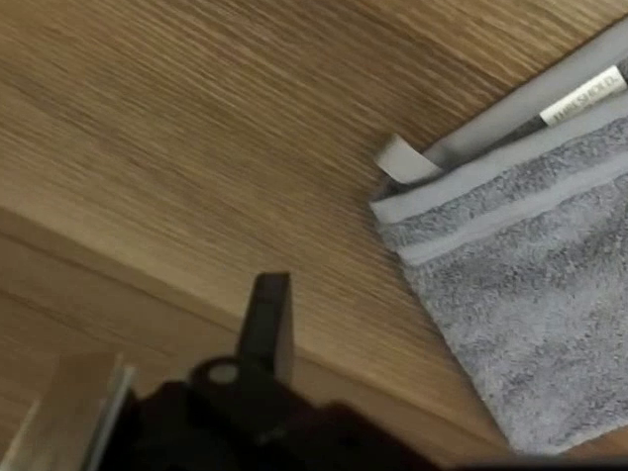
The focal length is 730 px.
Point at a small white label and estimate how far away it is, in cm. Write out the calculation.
Location: (584, 96)
Edge pixels: (540, 116), (623, 75)
Apparent size = sqrt((623 - 540)**2 + (116 - 75)**2) = 93 px
Physical size ~ 4.1 cm
Distance = focal length * physical size / apparent size = 730 * 4.1 / 93 = 32.2 cm
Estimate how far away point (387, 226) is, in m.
0.37
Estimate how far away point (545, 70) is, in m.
0.34
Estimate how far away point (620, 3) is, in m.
0.33
